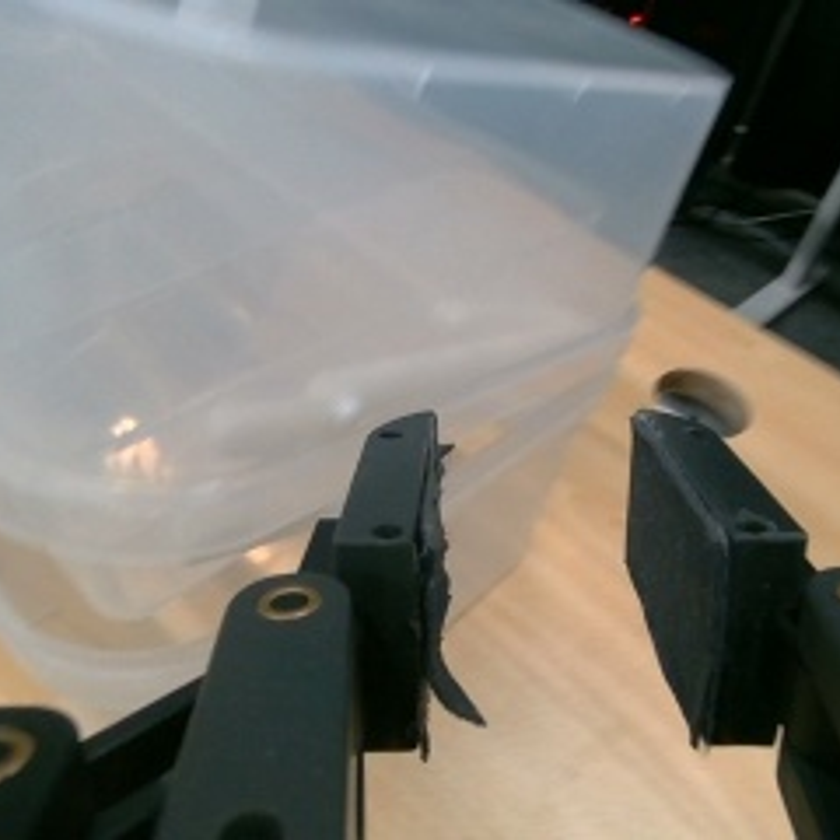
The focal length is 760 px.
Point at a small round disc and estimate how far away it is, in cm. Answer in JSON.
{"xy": [705, 400], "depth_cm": 39.0}
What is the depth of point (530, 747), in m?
0.25
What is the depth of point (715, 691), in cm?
7.6
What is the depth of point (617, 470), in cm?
34.1
